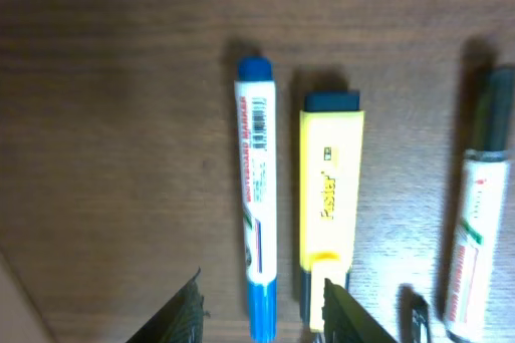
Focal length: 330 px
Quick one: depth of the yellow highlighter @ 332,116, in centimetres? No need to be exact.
13 cm

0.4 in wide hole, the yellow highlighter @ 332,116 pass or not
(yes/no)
no

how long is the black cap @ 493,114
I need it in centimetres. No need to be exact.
3 cm

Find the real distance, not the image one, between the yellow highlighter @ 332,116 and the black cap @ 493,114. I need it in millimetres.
65 mm

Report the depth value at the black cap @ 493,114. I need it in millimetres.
129 mm

